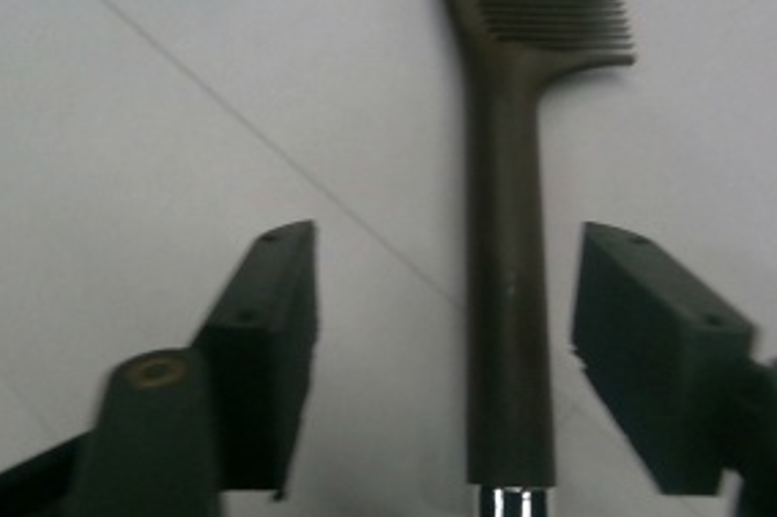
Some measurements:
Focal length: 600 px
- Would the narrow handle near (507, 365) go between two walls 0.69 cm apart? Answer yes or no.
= no
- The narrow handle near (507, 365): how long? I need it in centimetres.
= 9.7
